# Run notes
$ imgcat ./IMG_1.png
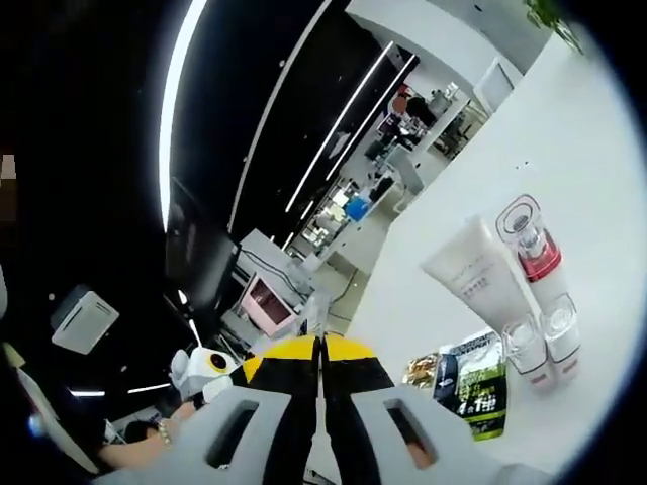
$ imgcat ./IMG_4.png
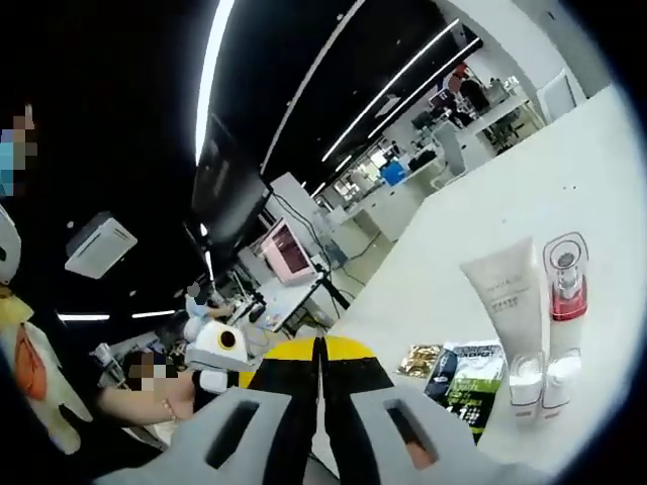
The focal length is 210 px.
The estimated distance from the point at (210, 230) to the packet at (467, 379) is 113.3 cm.
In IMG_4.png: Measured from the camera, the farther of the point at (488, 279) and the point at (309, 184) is the point at (309, 184).
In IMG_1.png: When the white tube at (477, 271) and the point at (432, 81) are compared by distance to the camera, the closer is the white tube at (477, 271).
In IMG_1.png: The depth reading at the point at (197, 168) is 238.8 cm.
